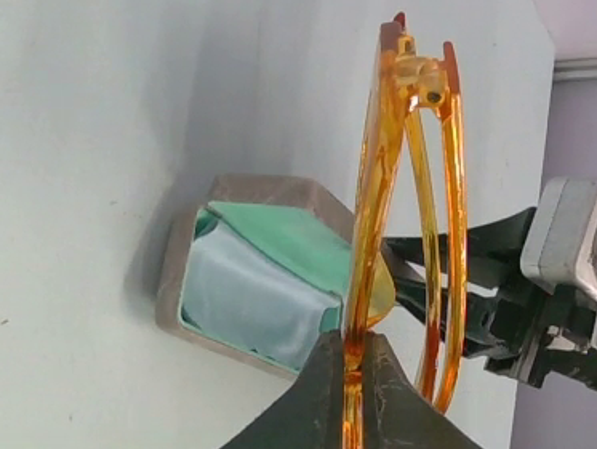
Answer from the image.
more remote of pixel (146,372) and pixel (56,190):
Pixel (146,372)
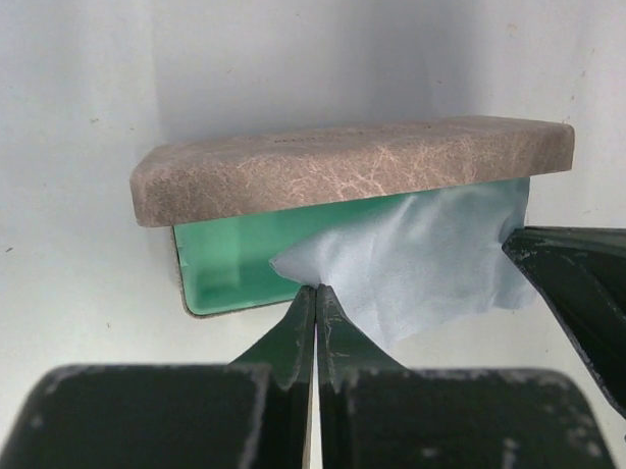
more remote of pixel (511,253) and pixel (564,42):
Pixel (564,42)
